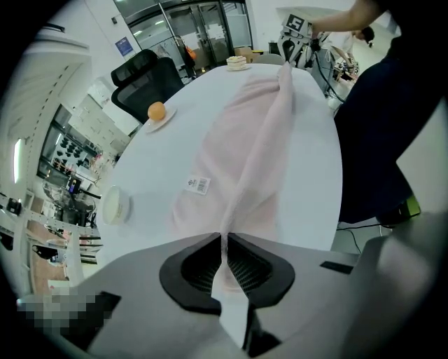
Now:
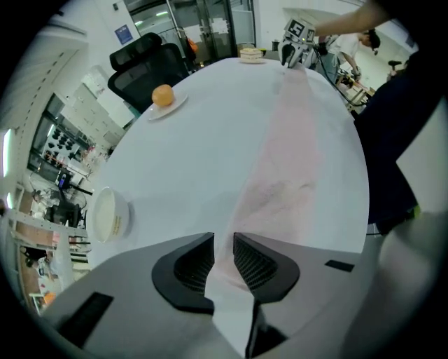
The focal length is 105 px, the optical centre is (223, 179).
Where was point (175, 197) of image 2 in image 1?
[161, 189]
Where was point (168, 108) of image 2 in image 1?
[161, 121]
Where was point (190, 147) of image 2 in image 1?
[174, 153]
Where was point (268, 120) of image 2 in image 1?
[234, 125]
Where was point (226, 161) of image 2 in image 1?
[197, 161]
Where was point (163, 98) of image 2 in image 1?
[156, 114]
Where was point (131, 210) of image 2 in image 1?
[131, 202]
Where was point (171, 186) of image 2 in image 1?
[160, 181]
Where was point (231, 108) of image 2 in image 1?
[207, 118]
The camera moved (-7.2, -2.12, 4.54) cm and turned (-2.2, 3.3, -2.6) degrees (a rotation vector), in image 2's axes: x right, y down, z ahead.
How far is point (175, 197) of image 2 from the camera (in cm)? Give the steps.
Match in image 1: (161, 189)
Lens distortion: too large to triangulate
Depth ≈ 16.1 cm
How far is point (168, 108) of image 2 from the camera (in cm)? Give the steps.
Match in image 1: (161, 121)
Lens distortion: too large to triangulate
Depth ≈ 26.6 cm
